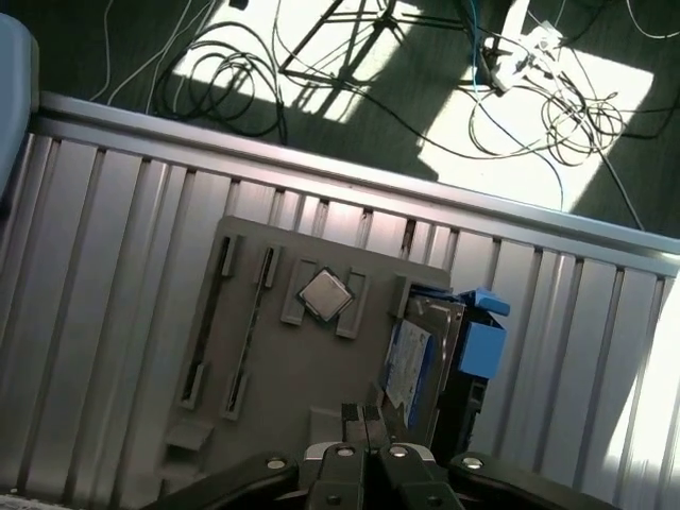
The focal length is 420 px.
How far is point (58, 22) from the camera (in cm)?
121.3
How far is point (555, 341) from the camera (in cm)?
37.9
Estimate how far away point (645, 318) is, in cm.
38.3
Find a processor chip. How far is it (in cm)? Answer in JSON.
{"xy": [324, 296], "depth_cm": 35.1}
